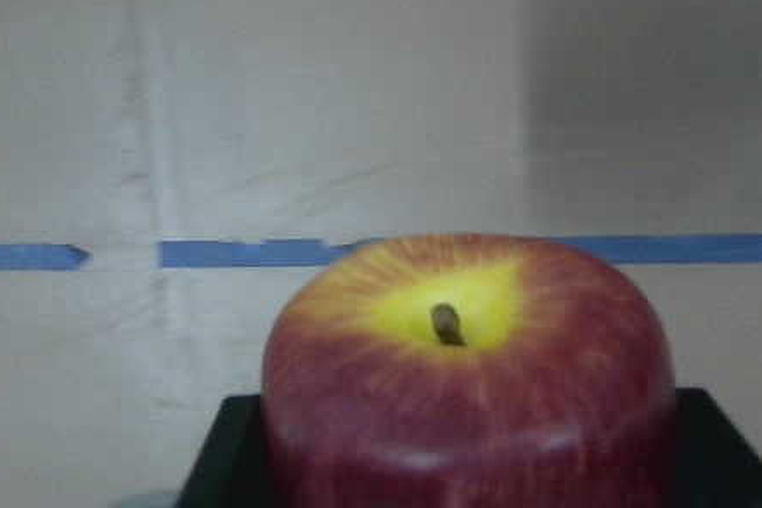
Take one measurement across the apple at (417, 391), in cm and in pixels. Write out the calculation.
Actual size ≈ 7.0 cm
Opposite edges: (262, 391), (674, 391)
Size in the image = 674 − 262 = 412 px
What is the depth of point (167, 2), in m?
0.256
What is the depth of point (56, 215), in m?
0.278
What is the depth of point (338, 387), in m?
0.127
